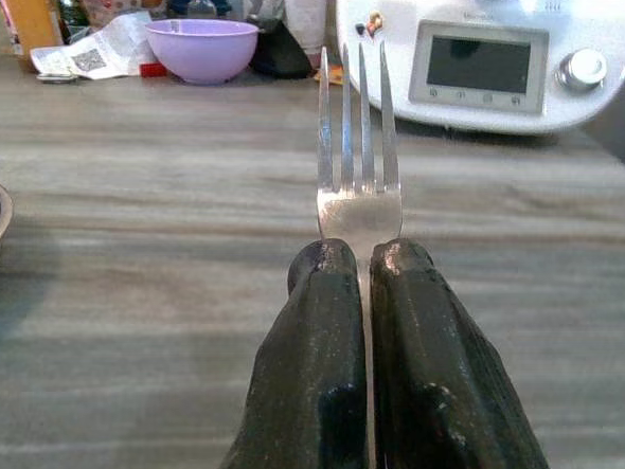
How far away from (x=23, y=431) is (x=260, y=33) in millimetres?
543

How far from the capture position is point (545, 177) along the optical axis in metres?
0.356

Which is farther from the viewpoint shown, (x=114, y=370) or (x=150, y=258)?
(x=150, y=258)

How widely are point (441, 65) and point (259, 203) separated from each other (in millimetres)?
246

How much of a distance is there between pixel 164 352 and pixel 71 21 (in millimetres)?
584

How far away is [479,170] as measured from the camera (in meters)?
0.359

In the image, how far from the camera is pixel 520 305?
8.51 inches

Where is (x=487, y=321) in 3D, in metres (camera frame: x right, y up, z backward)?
(0.084, -0.041, -0.205)

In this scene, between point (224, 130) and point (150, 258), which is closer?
point (150, 258)

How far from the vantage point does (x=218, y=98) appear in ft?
1.625

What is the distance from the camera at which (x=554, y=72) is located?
1.296ft

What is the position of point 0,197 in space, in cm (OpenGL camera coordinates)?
(-15.6, 1.9, -21.5)

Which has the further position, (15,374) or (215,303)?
(215,303)

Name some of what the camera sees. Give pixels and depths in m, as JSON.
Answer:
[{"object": "fork", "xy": [359, 211], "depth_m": 0.119}]

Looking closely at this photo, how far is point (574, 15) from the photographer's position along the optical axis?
0.398 meters

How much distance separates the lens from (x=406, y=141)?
411mm

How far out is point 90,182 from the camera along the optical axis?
303 millimetres

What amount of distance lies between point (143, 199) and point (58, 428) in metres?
0.166
